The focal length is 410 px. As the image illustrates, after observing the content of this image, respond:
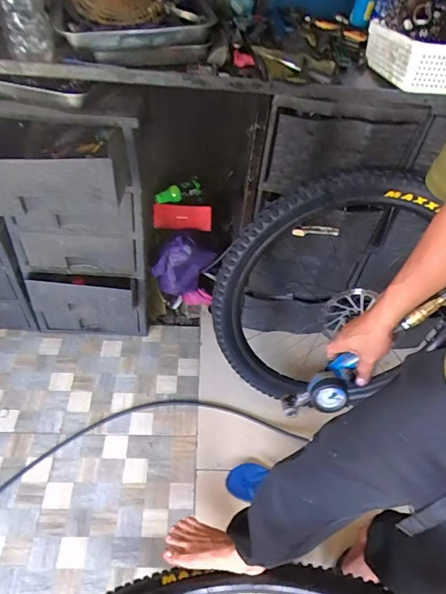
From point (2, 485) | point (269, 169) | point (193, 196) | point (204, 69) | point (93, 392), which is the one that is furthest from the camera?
point (193, 196)

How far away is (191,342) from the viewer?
144.4 centimetres

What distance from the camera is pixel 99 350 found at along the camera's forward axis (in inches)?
54.86

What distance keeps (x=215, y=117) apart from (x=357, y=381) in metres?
0.95

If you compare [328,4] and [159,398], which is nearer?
[328,4]

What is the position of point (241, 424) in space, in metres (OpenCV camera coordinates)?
(0.056, 0.385, 1.238)

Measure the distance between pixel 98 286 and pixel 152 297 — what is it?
0.765 ft

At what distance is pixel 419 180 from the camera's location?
3.002ft

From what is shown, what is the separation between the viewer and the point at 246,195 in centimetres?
101.7

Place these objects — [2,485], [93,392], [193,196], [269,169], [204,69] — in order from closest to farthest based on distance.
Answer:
[204,69], [269,169], [2,485], [93,392], [193,196]

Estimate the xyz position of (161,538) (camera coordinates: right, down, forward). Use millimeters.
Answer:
(-154, 610, 1038)

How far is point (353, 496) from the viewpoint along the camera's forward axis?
60.3cm

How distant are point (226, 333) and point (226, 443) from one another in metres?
0.34

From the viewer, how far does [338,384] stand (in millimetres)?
672

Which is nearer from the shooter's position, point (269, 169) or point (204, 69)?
point (204, 69)

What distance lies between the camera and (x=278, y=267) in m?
1.18

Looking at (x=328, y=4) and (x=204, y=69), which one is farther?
(x=328, y=4)

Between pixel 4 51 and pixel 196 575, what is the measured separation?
1.18 meters

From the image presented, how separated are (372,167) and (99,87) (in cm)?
63.5

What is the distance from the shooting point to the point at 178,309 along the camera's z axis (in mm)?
1511

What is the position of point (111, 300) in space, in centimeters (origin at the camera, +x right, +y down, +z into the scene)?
(-33.3, 0.9, 123.4)

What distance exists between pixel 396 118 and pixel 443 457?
68.1 centimetres

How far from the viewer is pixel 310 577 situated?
36.33 inches
